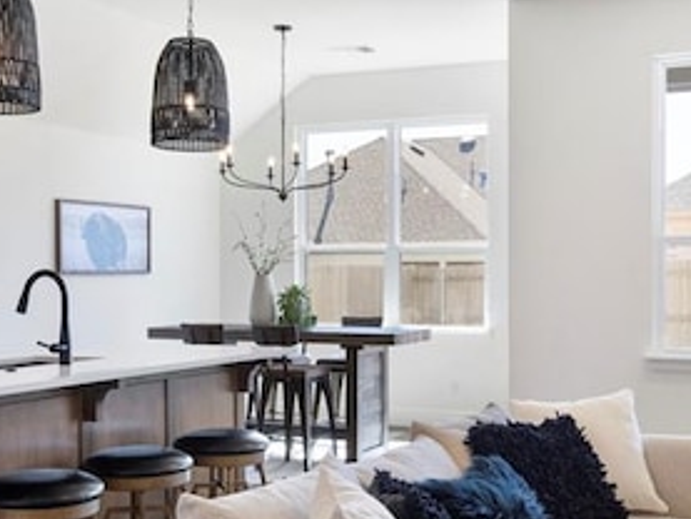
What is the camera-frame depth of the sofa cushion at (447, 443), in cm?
312.9
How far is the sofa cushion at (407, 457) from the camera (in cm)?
282.4
